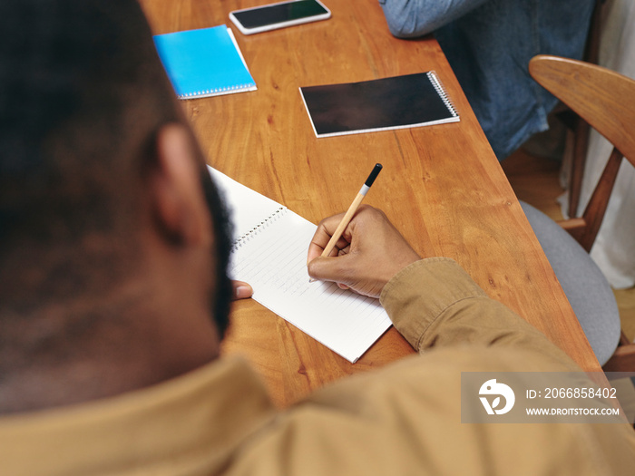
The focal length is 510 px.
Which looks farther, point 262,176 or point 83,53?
point 262,176

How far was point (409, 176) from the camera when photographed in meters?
0.82

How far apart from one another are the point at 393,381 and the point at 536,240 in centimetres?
47

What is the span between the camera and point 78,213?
24 cm

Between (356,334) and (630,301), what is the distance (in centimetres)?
130

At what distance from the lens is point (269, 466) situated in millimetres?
283

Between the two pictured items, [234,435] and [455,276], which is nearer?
[234,435]

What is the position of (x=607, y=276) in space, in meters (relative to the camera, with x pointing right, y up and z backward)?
(0.90, -0.12, -1.59)

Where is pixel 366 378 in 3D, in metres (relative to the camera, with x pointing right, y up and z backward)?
(0.03, -0.10, -0.36)

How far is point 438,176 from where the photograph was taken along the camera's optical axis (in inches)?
32.2

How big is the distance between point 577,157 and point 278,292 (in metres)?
1.31

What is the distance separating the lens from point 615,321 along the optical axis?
926 mm

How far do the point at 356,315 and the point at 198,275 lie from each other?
1.19 ft

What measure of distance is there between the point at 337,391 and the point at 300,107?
2.24 feet

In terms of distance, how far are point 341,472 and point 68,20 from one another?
28cm

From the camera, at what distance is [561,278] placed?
975 mm

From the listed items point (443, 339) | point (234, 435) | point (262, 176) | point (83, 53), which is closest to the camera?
point (83, 53)

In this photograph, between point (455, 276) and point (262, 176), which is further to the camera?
point (262, 176)

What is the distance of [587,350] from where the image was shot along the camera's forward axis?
0.61 meters

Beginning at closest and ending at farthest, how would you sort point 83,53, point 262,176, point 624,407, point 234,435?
point 83,53 → point 234,435 → point 262,176 → point 624,407

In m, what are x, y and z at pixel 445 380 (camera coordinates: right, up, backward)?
(0.09, -0.10, -0.36)

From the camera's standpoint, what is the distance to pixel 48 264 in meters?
0.24

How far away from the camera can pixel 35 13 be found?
0.78 ft
